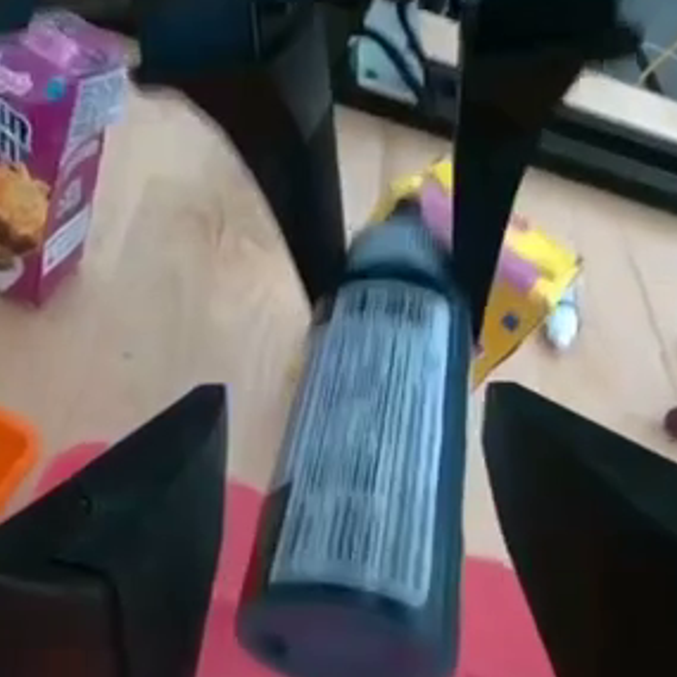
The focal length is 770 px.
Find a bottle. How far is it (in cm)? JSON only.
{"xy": [352, 587], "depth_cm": 10.9}
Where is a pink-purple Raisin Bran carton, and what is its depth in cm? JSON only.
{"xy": [15, 96], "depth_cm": 26.8}
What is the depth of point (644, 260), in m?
0.527
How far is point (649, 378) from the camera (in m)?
0.446
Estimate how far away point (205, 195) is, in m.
0.433
